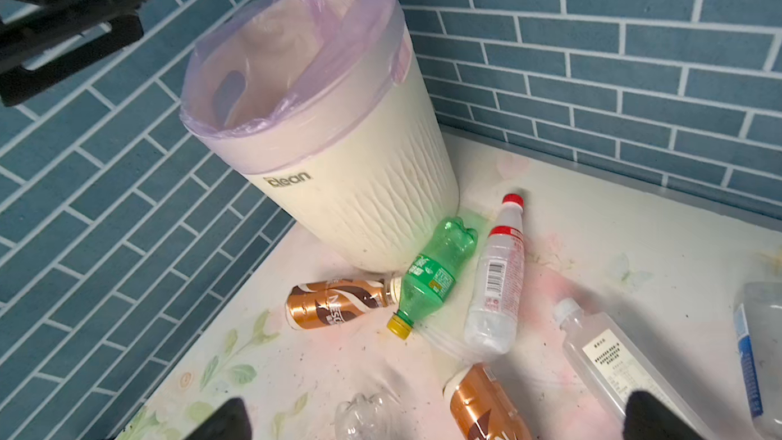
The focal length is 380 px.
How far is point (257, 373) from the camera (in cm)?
55.2
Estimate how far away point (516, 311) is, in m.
0.44
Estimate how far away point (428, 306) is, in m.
0.48
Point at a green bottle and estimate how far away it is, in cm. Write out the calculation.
Pixel: (431, 273)
Opposite edges: (393, 332), (465, 228)
Size in pixels = sqrt((465 - 393)**2 + (332 - 228)**2) = 126 px
Actual size ~ 15.6 cm
Depth = focal length * actual size / size in pixels = 380 * 15.6 / 126 = 47.0 cm
